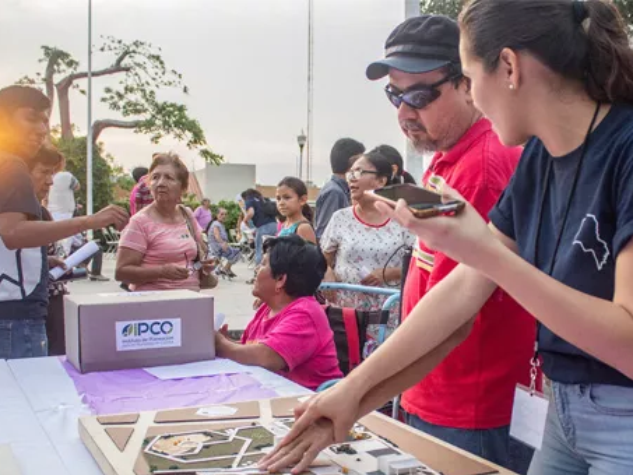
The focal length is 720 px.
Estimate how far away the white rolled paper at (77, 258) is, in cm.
272.1
